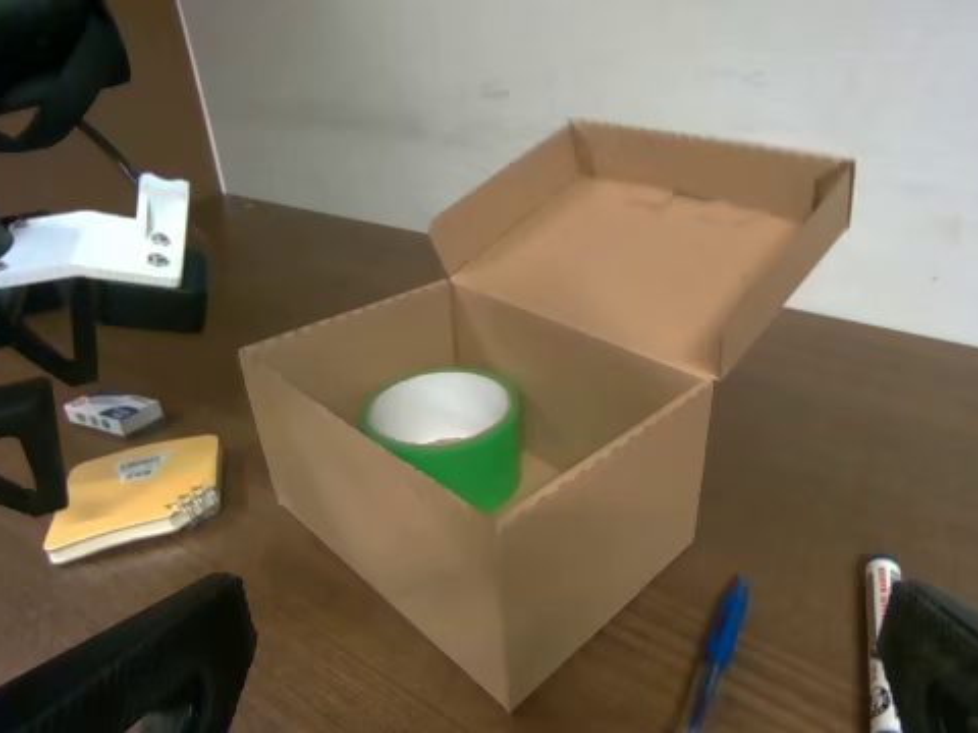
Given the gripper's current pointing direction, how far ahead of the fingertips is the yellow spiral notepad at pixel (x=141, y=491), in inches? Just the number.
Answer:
9.0
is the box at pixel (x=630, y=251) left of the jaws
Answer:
no
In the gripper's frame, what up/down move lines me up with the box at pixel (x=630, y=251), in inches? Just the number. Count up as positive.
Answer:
-1.4
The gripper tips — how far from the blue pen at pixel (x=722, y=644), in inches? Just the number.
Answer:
8.7
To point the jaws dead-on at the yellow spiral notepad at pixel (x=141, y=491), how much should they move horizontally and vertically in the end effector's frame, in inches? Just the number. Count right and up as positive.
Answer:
[-9.4, -5.7]
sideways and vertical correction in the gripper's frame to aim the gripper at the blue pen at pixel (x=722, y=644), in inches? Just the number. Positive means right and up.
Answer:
[2.6, -6.3]
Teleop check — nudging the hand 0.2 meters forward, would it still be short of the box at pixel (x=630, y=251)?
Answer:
yes
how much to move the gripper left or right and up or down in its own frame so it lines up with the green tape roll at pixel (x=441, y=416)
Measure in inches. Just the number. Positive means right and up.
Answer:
[-3.0, -4.6]
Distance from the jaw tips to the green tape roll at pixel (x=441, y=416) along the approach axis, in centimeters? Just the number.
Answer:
26.5
